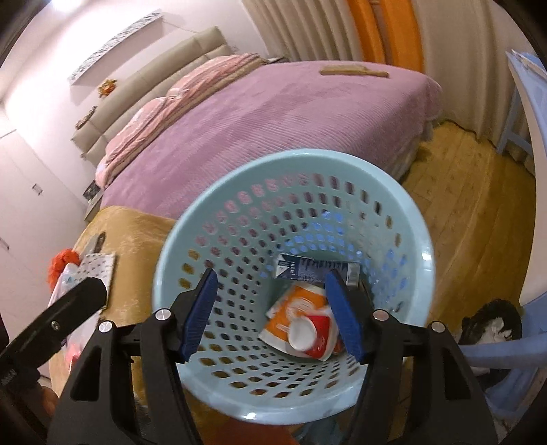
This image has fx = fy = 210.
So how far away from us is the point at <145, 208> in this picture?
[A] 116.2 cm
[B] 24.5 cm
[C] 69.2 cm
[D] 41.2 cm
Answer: [C] 69.2 cm
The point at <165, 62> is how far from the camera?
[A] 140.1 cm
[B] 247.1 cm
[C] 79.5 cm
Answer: [A] 140.1 cm
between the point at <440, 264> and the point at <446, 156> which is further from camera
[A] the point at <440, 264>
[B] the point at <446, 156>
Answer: [B] the point at <446, 156>
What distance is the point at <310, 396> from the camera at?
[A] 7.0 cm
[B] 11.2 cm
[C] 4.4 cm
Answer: [B] 11.2 cm
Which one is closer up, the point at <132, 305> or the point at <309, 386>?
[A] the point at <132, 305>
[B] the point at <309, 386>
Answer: [B] the point at <309, 386>
